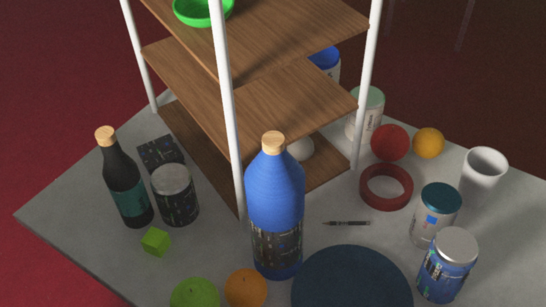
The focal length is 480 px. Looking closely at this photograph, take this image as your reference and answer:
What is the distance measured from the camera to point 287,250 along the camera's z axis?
76.4 cm

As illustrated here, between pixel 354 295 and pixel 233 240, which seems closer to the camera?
pixel 354 295

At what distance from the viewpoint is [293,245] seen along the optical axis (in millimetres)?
764

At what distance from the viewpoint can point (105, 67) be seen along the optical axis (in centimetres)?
255.7

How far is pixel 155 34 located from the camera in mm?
2749

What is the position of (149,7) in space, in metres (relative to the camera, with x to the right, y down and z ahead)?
(-0.203, -0.241, 0.795)

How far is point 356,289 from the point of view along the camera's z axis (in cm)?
81.7

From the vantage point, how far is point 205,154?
3.372ft

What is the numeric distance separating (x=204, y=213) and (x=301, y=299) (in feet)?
0.845

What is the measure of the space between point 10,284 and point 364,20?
5.282 ft

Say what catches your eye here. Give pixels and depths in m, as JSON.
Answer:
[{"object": "pen", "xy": [348, 223], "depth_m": 0.902}, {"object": "bottle", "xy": [276, 209], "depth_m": 0.677}, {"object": "can", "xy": [434, 212], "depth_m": 0.783}]

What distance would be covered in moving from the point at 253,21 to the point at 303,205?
11.67 inches

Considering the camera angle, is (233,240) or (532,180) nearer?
(233,240)

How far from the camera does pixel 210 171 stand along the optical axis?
0.996 metres

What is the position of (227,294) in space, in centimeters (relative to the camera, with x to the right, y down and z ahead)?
(-7.2, 22.5, 77.1)

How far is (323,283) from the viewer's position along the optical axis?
0.826 metres

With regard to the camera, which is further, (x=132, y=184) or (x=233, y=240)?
(x=233, y=240)

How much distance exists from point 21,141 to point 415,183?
1904 mm
